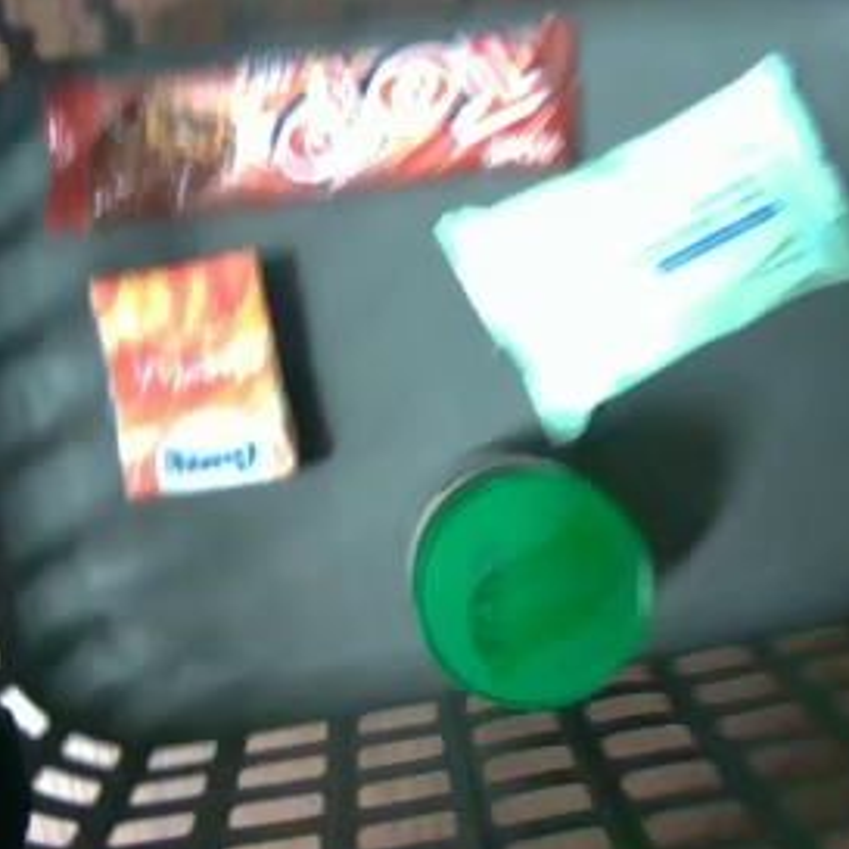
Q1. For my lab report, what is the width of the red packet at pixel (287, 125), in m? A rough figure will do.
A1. About 0.05m, judging by the image.

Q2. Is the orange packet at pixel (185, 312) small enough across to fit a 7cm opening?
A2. yes

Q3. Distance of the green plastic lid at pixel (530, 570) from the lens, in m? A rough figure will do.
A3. Maybe 0.28m.

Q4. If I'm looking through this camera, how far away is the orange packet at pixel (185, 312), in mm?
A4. It's 316mm away.

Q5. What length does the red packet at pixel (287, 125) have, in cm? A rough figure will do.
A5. Roughly 17cm.

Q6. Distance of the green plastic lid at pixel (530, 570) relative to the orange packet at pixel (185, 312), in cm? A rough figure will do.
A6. 14cm or so.

